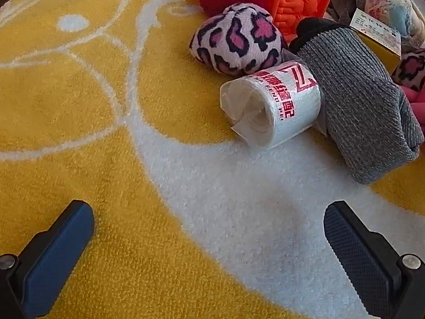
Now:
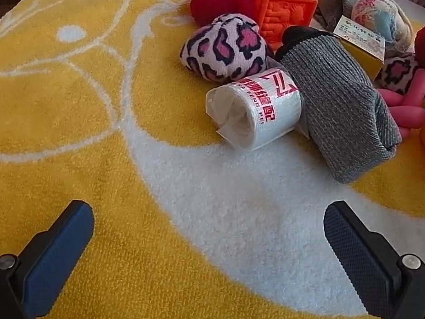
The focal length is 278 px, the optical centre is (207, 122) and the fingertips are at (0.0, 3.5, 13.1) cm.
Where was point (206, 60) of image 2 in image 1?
[218, 51]
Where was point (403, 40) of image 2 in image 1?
[417, 35]
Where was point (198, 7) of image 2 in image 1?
out of view
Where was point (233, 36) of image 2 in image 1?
[247, 26]
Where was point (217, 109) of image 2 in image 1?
[232, 104]
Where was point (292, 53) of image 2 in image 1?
[310, 45]
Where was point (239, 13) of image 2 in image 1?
[251, 3]
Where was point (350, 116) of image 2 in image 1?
[373, 114]
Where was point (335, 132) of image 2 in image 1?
[357, 131]
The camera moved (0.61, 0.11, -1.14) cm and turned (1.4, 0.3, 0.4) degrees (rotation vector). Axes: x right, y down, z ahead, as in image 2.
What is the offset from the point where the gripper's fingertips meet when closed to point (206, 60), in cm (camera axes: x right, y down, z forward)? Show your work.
Same point in image 1: (218, 51)
Lens distortion: small
Corrected for the turn = (218, 51) rotated by (-1.4, -0.3, -0.4) degrees = (216, 58)
Shift in x = 216 - 206 = 10 px
Pixels from centre = 216 - 207 = 9 px
Depth = (focal length * move right - pixels from centre * move ahead) / shift = (278 * 0.61 - 9 * (-1.14)) / 10 = (169.58 - (-10.26)) / 10 = 179.84 / 10 = 18.0 cm
Right of the camera = (x - centre x) * depth / focal length = (206 - 207) * 18.0 / 278 = -0.1 cm
Down from the camera = (y - centre y) * depth / focal length = (60 - 122) * 18.0 / 278 = -4.0 cm
Offset = (right, down, depth) - fingertips = (-0.1, -4.0, 18.0) - (0.0, 3.5, 13.1) = (-0.1, -7.5, 4.9) cm
Between the fingers? no
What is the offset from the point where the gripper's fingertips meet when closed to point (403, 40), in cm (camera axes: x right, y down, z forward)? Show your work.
Same point in image 1: (417, 35)
Lens distortion: too large to triangulate
Depth by eye ≈ 20.0 cm
Right of the camera ≈ 17.9 cm
Down from the camera ≈ -7.5 cm
Offset = (right, down, depth) - fingertips = (17.9, -7.5, 20.0) - (0.0, 3.5, 13.1) = (17.9, -11.0, 6.9) cm
Between the fingers? no
